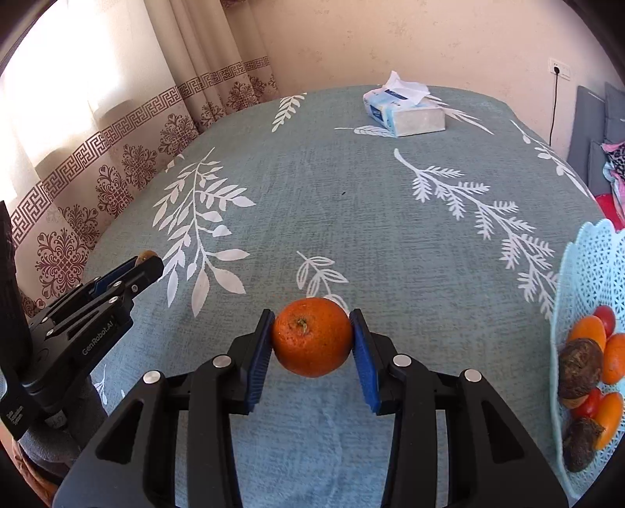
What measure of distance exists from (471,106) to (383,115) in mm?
237

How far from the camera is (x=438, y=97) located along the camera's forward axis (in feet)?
1.216

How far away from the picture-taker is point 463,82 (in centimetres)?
71.7

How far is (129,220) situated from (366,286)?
0.393 metres

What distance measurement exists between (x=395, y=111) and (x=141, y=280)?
350 mm

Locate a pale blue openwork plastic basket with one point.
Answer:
[586,265]

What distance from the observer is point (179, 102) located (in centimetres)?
47.4

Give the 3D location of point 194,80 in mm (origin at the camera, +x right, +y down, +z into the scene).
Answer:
(-326, -499, 488)

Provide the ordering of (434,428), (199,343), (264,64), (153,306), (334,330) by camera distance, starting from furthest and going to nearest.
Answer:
(264,64), (153,306), (199,343), (334,330), (434,428)

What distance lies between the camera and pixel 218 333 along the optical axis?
177 millimetres

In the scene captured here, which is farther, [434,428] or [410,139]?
[410,139]

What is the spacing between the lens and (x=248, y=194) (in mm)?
294

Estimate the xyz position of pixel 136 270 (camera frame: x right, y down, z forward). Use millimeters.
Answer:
(-127, 10, 143)

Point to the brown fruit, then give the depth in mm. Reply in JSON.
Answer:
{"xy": [147, 256], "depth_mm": 166}

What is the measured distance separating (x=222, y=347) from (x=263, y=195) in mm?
187

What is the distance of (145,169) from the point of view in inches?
19.48

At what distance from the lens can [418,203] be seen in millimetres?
215

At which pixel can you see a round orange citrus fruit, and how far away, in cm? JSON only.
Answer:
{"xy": [312, 337], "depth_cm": 9.7}

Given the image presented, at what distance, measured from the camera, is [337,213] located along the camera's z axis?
23.3 centimetres

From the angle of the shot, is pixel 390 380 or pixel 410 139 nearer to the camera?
pixel 390 380
